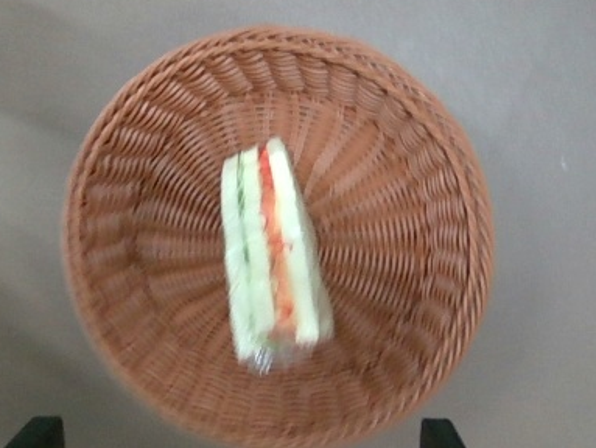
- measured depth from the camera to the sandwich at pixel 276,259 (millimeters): 363
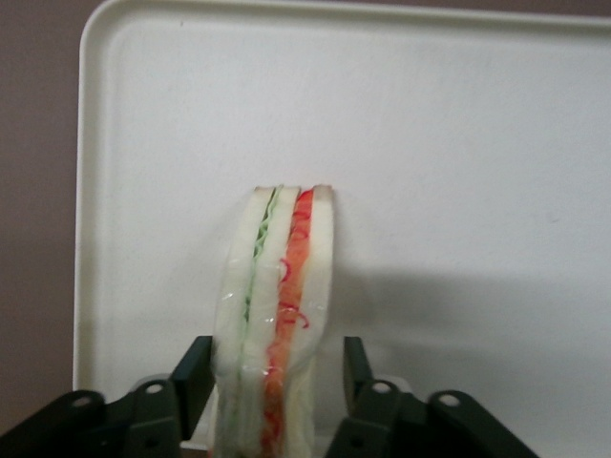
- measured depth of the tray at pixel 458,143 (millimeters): 211
